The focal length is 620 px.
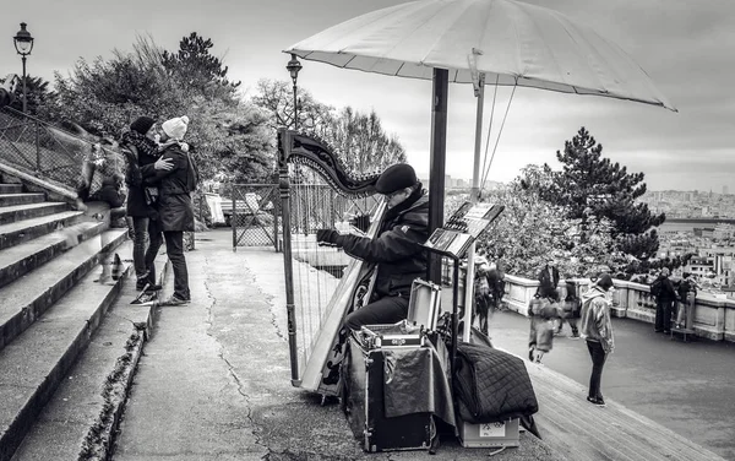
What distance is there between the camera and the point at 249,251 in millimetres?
14156

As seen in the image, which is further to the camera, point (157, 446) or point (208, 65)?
point (208, 65)

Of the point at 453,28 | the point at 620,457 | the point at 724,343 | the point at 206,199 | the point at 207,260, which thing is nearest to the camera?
the point at 453,28

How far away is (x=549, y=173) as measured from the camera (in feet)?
140

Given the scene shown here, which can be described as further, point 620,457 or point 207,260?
point 207,260

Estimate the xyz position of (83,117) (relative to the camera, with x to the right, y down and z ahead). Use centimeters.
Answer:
(-891, -356, 1950)

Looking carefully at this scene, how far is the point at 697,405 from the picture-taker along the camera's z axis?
11.1 meters

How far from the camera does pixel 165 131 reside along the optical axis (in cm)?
620

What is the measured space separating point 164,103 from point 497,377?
710 inches

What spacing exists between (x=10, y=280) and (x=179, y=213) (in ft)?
5.88

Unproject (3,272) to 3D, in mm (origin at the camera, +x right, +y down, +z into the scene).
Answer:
(-2719, 315, 4629)

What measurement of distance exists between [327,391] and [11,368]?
1.90 metres

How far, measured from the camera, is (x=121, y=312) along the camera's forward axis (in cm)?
572

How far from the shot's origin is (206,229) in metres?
21.4

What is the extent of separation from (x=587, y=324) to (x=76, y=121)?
1705 centimetres

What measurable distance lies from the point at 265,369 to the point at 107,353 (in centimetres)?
121

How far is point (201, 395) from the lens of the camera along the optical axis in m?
4.33

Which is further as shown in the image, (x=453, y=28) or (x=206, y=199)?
(x=206, y=199)

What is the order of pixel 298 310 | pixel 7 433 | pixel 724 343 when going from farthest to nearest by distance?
pixel 724 343, pixel 298 310, pixel 7 433

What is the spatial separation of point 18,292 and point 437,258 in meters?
3.07

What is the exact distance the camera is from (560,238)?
36125 millimetres

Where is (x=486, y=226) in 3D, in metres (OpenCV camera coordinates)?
(0.67, -0.02, 3.46)

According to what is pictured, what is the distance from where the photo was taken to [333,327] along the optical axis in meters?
4.26
